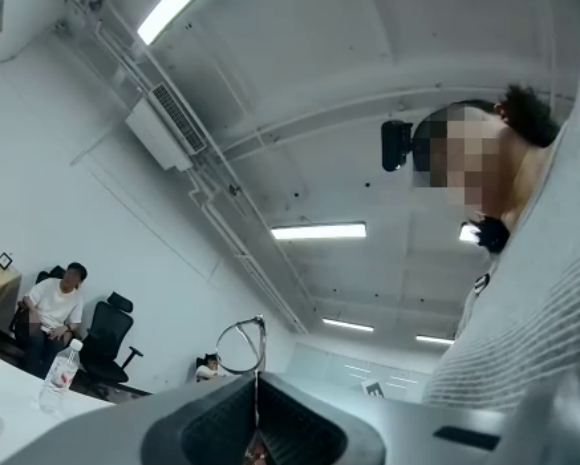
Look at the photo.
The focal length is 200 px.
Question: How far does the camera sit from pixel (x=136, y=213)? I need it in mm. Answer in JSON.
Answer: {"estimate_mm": 2169}

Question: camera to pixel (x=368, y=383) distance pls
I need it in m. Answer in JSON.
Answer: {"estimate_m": 0.204}

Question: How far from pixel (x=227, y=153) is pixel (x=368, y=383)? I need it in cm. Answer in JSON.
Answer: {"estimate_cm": 305.7}

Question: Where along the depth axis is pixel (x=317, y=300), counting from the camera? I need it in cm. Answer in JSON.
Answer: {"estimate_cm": 509.9}

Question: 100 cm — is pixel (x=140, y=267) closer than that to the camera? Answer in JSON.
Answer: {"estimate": false}

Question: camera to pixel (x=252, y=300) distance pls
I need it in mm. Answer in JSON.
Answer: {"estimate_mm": 4009}

